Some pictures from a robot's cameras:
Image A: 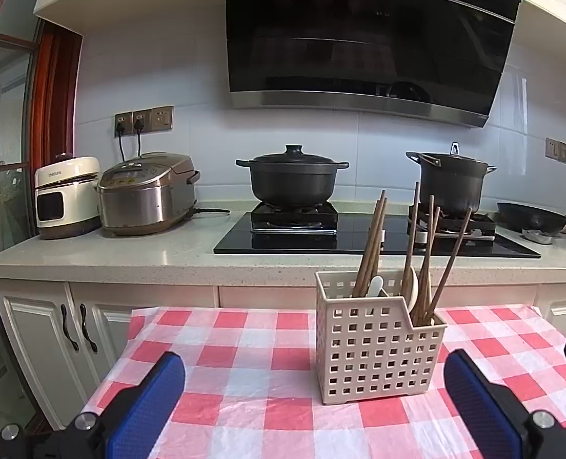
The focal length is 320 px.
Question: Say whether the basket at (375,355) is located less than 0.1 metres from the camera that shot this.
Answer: no

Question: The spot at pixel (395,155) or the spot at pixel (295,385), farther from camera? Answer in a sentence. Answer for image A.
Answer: Of the spot at pixel (395,155) and the spot at pixel (295,385), the one with the larger depth is the spot at pixel (395,155).

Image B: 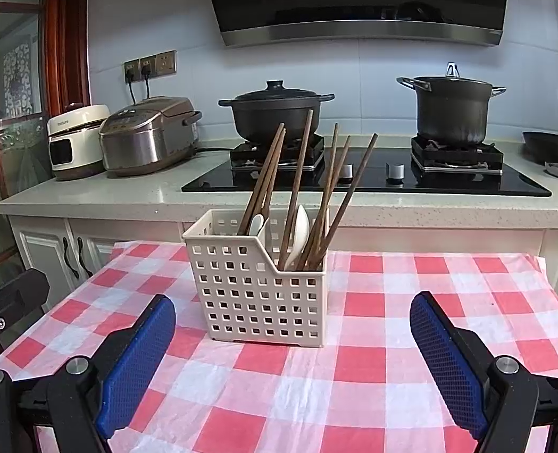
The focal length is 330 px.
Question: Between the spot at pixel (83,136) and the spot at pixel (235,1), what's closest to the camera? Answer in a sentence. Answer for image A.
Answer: Out of the spot at pixel (83,136) and the spot at pixel (235,1), closest to the camera is the spot at pixel (235,1).

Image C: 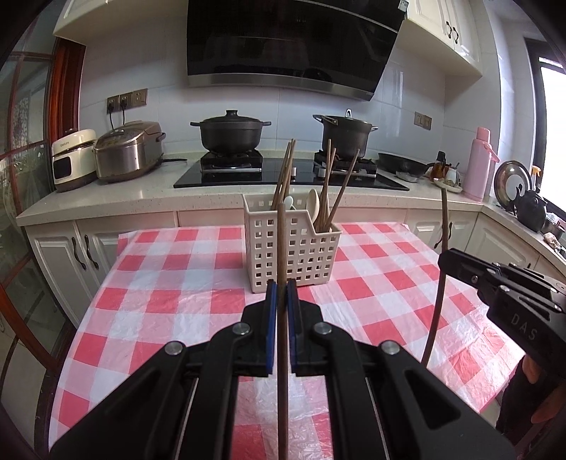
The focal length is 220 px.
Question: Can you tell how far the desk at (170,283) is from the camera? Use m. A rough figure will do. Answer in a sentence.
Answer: In camera coordinates, the desk at (170,283) has a depth of 0.36 metres.

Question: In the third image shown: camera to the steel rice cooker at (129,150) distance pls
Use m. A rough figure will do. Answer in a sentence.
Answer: The steel rice cooker at (129,150) has a depth from the camera of 0.59 metres.

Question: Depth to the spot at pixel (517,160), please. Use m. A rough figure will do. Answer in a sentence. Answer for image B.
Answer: The spot at pixel (517,160) appears at a camera distance of 0.78 metres.

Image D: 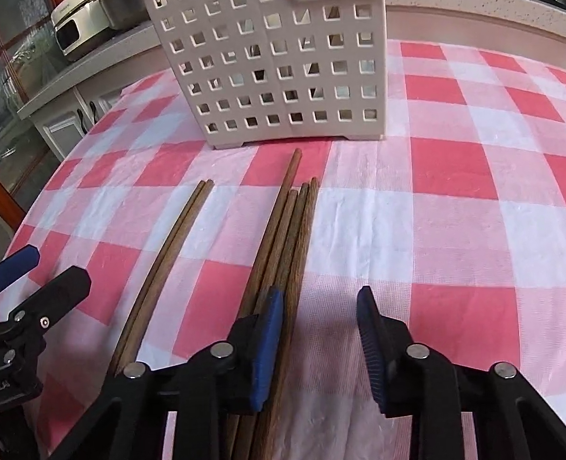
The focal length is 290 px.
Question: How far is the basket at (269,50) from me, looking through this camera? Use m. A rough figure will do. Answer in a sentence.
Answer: The basket at (269,50) appears at a camera distance of 0.15 metres.

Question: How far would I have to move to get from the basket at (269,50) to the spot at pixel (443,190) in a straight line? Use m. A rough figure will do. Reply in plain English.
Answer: Straight-line distance, the basket at (269,50) to the spot at pixel (443,190): 0.14 metres.

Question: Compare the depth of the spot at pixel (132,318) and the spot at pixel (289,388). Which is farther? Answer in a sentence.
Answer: Between the spot at pixel (132,318) and the spot at pixel (289,388), the more distant from the lens is the spot at pixel (132,318).

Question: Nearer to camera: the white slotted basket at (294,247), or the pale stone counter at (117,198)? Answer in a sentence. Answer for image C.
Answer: In the depth comparison of the white slotted basket at (294,247) and the pale stone counter at (117,198), the closer one is the white slotted basket.

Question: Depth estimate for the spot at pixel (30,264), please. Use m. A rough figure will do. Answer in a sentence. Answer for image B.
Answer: The spot at pixel (30,264) appears at a camera distance of 0.91 metres.

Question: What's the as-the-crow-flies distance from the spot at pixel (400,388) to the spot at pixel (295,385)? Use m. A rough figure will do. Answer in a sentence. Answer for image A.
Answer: distance from the spot at pixel (400,388) to the spot at pixel (295,385) is roughly 0.14 metres

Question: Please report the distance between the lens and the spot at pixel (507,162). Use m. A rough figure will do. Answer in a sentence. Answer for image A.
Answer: Seen from the camera, the spot at pixel (507,162) lies at a depth of 1.06 metres.

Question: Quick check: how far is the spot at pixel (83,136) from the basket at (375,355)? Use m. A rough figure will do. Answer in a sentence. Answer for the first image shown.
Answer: In the real scene, the spot at pixel (83,136) and the basket at (375,355) are separated by 1.36 metres, point to point.

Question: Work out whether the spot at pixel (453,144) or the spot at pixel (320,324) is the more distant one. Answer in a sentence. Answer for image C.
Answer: When the spot at pixel (453,144) and the spot at pixel (320,324) are compared by camera distance, the farther is the spot at pixel (453,144).

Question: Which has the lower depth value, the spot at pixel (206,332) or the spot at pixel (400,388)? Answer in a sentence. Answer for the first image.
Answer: The spot at pixel (206,332) and the spot at pixel (400,388) differ in depth, and the closer of them is the spot at pixel (400,388).

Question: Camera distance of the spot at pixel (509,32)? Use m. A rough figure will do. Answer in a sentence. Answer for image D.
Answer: The spot at pixel (509,32) appears at a camera distance of 0.24 metres.

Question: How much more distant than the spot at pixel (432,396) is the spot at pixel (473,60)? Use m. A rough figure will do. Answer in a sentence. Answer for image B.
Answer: Taking the spot at pixel (432,396) as the reference, the spot at pixel (473,60) is farther away by 0.58 metres.

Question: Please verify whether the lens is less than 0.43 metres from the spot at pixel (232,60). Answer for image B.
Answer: no

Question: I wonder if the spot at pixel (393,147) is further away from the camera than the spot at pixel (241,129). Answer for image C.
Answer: yes

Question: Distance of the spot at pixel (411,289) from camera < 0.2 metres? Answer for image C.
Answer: no

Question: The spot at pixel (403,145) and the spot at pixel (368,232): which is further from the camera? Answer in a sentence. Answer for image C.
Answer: Comparing the spot at pixel (403,145) with the spot at pixel (368,232), the object at greater depth is the spot at pixel (403,145).

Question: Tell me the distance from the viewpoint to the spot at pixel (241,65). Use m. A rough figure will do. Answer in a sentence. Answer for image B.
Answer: The spot at pixel (241,65) has a depth from the camera of 1.06 metres.

